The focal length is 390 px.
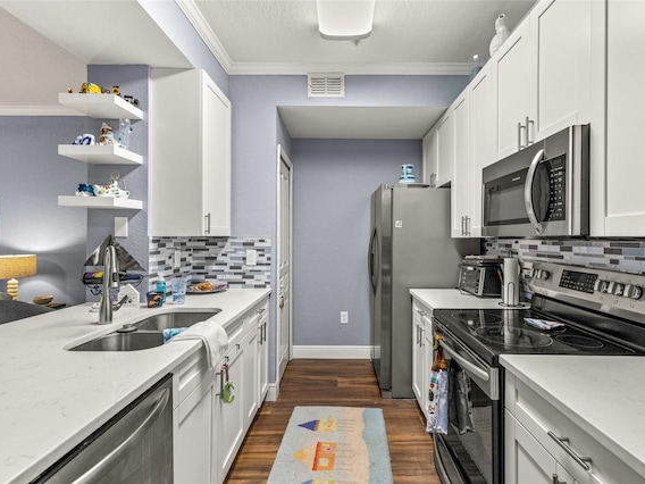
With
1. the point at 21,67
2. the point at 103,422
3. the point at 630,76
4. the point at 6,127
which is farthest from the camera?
the point at 6,127

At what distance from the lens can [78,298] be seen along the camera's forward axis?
429 cm

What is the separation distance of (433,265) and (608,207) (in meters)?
1.79

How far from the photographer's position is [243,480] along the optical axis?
2053 mm

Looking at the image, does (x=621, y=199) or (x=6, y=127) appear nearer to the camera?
(x=621, y=199)

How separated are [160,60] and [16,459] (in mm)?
2175

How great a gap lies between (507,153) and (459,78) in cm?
137

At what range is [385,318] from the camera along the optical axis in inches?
121

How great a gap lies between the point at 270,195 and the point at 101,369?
2.04m

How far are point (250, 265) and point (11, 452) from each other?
235cm

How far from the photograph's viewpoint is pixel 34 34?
266 centimetres

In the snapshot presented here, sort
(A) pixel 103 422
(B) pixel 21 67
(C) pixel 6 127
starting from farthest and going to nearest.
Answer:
1. (C) pixel 6 127
2. (B) pixel 21 67
3. (A) pixel 103 422

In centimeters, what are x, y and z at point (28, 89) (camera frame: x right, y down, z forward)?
(-268, -140, 364)

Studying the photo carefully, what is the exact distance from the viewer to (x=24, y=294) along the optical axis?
4.25 m

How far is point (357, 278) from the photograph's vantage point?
404 centimetres

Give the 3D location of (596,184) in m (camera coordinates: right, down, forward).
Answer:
(0.94, -0.20, 1.28)

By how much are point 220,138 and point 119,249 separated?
111cm

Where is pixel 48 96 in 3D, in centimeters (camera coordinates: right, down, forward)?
(-263, -140, 382)

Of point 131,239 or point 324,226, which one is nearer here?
point 131,239

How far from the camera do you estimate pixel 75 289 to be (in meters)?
4.28

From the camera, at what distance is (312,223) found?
13.3ft

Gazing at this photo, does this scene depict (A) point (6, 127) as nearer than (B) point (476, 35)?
No

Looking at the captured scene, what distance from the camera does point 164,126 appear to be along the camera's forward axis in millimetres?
2405
